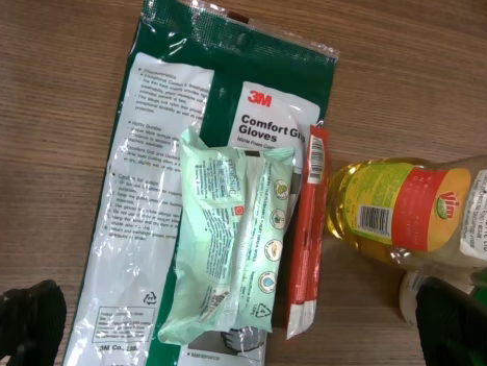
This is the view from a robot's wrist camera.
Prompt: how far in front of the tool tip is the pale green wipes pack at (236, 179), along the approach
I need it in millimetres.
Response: 104 millimetres

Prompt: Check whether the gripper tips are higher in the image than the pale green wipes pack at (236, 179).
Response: no

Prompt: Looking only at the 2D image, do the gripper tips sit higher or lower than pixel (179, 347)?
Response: higher

